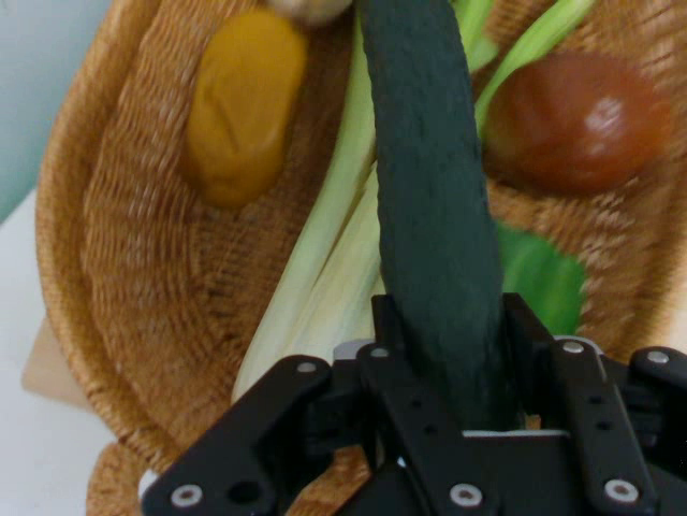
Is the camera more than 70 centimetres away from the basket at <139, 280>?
No
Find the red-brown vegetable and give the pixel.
<580, 123>
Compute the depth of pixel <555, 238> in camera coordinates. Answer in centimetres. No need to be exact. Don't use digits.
Thirty-four centimetres
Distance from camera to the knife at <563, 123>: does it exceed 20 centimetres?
Not in view
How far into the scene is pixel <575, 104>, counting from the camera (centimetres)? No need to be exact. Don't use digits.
Twenty-eight centimetres
